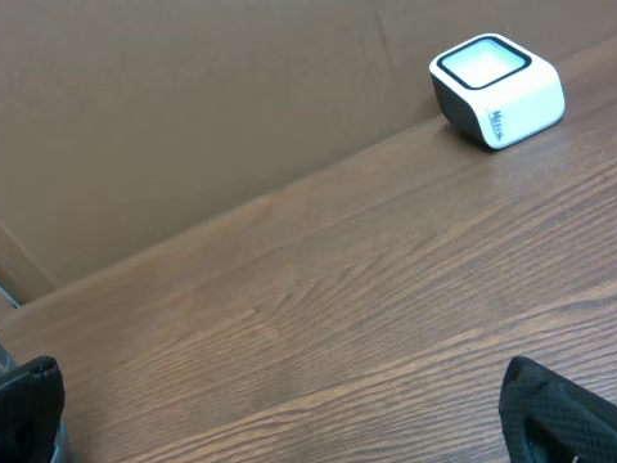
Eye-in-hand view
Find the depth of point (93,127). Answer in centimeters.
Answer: 58.1
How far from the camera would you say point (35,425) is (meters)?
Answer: 0.080
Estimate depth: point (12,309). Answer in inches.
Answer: 28.1
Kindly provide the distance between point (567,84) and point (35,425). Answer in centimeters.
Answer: 61.4
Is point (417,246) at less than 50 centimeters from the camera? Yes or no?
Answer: Yes
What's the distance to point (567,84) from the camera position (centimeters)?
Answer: 52.4
